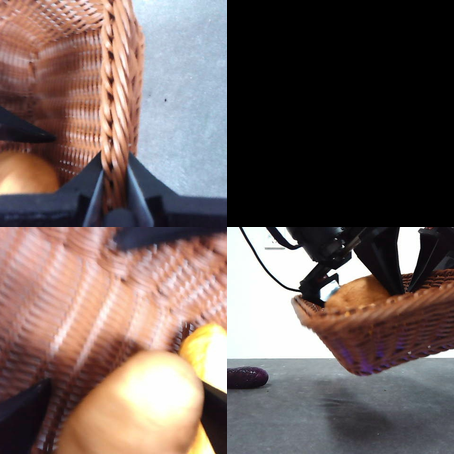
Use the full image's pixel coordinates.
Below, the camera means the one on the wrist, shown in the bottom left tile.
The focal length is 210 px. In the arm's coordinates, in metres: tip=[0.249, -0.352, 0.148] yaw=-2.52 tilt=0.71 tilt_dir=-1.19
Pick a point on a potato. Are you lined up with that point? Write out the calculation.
Potato: pixel (145, 416)
Where the gripper would land if it went straight down: (120, 384)
Offset right in the image ≈ 0.000 m
Offset up in the image ≈ -0.019 m
Image right, in the arm's axes = (cos(yaw), sin(yaw)) = (cos(-2.52), sin(-2.52)) = (-0.813, -0.582)
Image up, in the arm's axes = (-sin(yaw), cos(yaw)) = (0.582, -0.813)
Move = offset right × image right + offset up × image up = 0.000 × (-0.813, -0.582) + (-0.019) × (0.582, -0.813) = (-0.011, 0.015) m
Target = tip + move = (0.249, -0.352) + (-0.011, 0.015) = (0.238, -0.337) m
Distance to move = √((-0.011)² + 0.015²) = 0.019 m
Lined up (within 0.02 m)? 0.019 < 0.02, so yes
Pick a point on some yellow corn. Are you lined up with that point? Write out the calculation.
Yellow corn: pixel (212, 355)
Where the gripper would land if it went straight down: (120, 384)
Offset right in the image ≈ 0.057 m
Offset up in the image ≈ 0.017 m
Image right, in the arm's axes = (cos(yaw), sin(yaw)) = (cos(-2.52), sin(-2.52)) = (-0.813, -0.582)
Image up, in the arm's axes = (-sin(yaw), cos(yaw)) = (0.582, -0.813)
Move = offset right × image right + offset up × image up = 0.057 × (-0.813, -0.582) + 0.017 × (0.582, -0.813) = (-0.036, -0.047) m
Target = tip + move = (0.249, -0.352) + (-0.036, -0.047) = (0.213, -0.399) m
Distance to move = √((-0.036)² + (-0.047)²) = 0.059 m
Lined up (within 0.02 m)? 0.059 ≥ 0.02, so no
